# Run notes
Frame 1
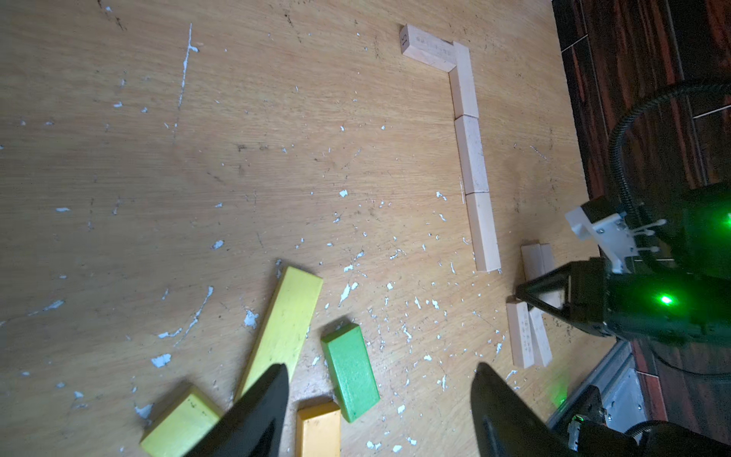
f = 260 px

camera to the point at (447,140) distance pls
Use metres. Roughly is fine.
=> 0.31 m
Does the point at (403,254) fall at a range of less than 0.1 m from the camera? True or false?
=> false
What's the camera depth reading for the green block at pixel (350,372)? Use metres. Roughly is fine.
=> 0.20 m
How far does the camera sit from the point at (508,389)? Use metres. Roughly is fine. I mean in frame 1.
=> 0.08 m
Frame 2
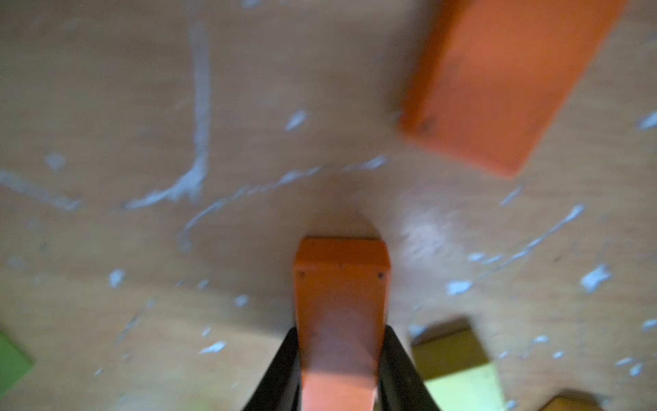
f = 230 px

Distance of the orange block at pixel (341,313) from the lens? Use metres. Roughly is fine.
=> 0.07 m
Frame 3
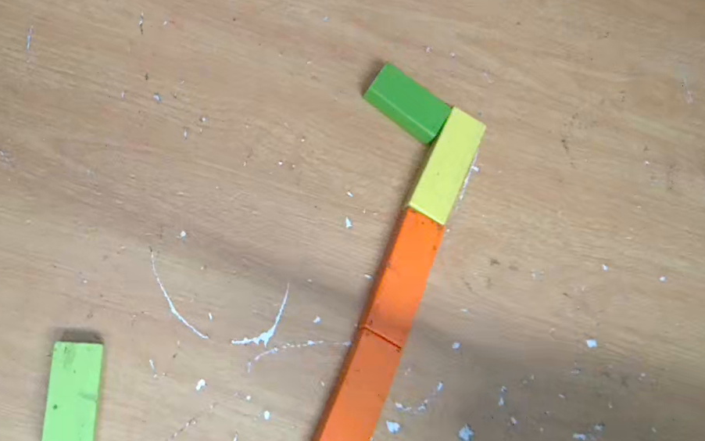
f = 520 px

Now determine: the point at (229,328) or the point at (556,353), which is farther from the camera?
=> the point at (556,353)
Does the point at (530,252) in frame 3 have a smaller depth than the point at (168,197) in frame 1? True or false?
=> false
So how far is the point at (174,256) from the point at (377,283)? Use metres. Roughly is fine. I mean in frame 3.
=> 0.14 m
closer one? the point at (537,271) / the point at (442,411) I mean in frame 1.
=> the point at (442,411)
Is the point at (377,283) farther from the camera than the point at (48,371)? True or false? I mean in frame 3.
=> true
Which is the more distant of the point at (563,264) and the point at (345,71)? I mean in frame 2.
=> the point at (563,264)
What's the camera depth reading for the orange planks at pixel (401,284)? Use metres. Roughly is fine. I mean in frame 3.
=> 0.38 m
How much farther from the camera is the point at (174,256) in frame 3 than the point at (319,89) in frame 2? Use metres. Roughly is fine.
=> 0.28 m
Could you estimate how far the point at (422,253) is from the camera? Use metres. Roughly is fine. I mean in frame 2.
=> 0.08 m
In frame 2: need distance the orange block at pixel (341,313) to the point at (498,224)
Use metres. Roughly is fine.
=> 0.06 m
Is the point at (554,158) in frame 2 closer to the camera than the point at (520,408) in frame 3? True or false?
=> true
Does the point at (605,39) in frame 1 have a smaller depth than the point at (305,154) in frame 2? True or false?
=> false
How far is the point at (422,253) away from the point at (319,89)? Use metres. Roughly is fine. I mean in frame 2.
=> 0.06 m
